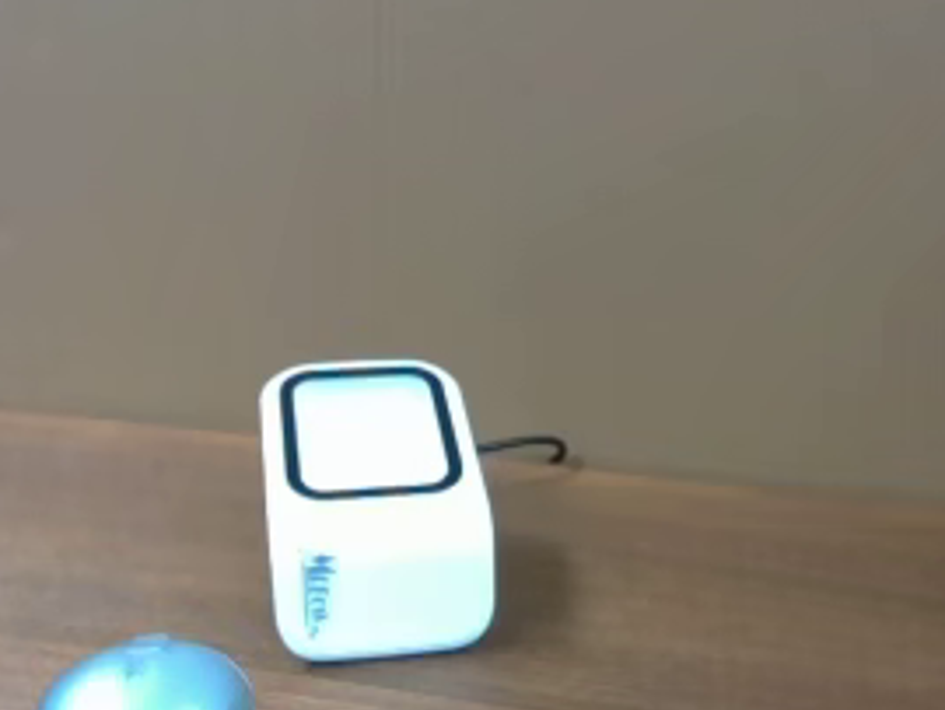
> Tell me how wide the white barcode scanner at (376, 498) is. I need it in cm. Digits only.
9.0
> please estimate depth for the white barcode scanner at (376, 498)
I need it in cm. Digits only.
46.4
